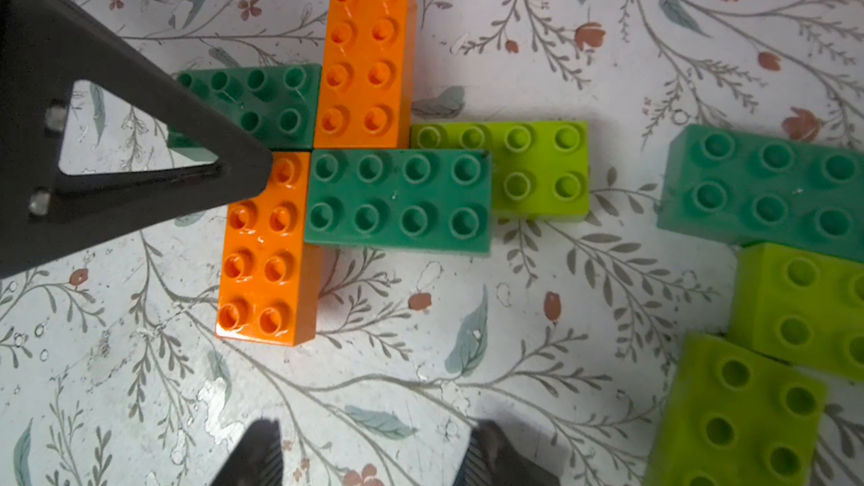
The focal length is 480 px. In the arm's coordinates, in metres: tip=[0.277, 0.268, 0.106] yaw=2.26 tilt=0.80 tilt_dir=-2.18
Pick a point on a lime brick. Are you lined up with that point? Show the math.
Lime brick: pixel (537, 152)
Going straight down, the gripper lands at: (442, 400)
Gap right in the picture ≈ 0.041 m
Gap up in the picture ≈ 0.080 m
Picture right, in the arm's axes = (cos(yaw), sin(yaw)) = (cos(2.26), sin(2.26)) = (-0.636, 0.772)
Picture up, in the arm's axes = (-sin(yaw), cos(yaw)) = (-0.772, -0.636)
Move = gap right × picture right + gap up × picture up = 0.041 × (-0.636, 0.772) + 0.080 × (-0.772, -0.636) = (-0.088, -0.019) m
Goal = tip + move = (0.277, 0.268) + (-0.088, -0.019) = (0.189, 0.249) m
Distance to move = √((-0.088)² + (-0.019)²) = 0.090 m
Lined up (within 0.02 m)? 0.090 ≥ 0.02, so no
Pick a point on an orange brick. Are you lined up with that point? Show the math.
Orange brick: pixel (273, 267)
Going straight down, the gripper lands at: (442, 400)
Gap right in the picture ≈ -0.054 m
Gap up in the picture ≈ 0.043 m
Picture right, in the arm's axes = (cos(yaw), sin(yaw)) = (cos(2.26), sin(2.26)) = (-0.636, 0.772)
Picture up, in the arm's axes = (-sin(yaw), cos(yaw)) = (-0.772, -0.636)
Move = gap right × picture right + gap up × picture up = -0.054 × (-0.636, 0.772) + 0.043 × (-0.772, -0.636) = (0.001, -0.069) m
Goal = tip + move = (0.277, 0.268) + (0.001, -0.069) = (0.278, 0.199) m
Distance to move = √(0.001² + (-0.069)²) = 0.069 m
Lined up (within 0.02 m)? 0.069 ≥ 0.02, so no
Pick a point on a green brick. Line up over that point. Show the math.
Green brick: pixel (750, 187)
Going straight down, the gripper lands at: (442, 400)
Gap right in the picture ≈ 0.104 m
Gap up in the picture ≈ 0.063 m
Picture right, in the arm's axes = (cos(yaw), sin(yaw)) = (cos(2.26), sin(2.26)) = (-0.636, 0.772)
Picture up, in the arm's axes = (-sin(yaw), cos(yaw)) = (-0.772, -0.636)
Move = gap right × picture right + gap up × picture up = 0.104 × (-0.636, 0.772) + 0.063 × (-0.772, -0.636) = (-0.115, 0.040) m
Goal = tip + move = (0.277, 0.268) + (-0.115, 0.040) = (0.162, 0.308) m
Distance to move = √((-0.115)² + 0.040²) = 0.122 m
Lined up already (within 0.02 m)? 0.122 ≥ 0.02, so no
